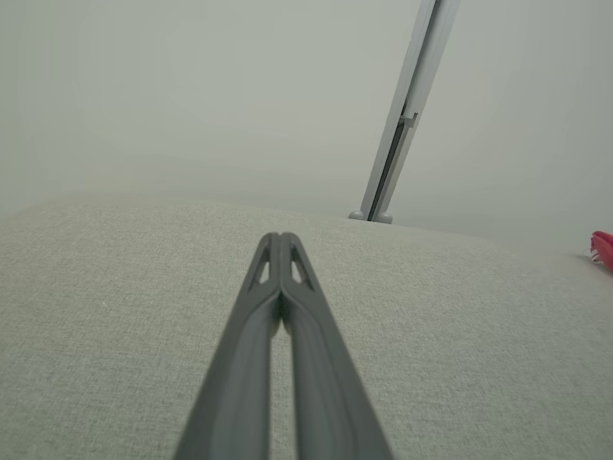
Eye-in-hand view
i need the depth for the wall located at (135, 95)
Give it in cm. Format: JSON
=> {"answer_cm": 66.2}
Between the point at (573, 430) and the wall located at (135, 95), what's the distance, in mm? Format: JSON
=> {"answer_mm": 852}
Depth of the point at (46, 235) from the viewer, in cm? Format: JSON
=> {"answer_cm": 32.5}
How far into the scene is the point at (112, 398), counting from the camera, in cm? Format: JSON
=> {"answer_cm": 18.9}
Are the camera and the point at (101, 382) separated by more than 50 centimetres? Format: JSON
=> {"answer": false}
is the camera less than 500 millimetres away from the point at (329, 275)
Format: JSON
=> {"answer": true}
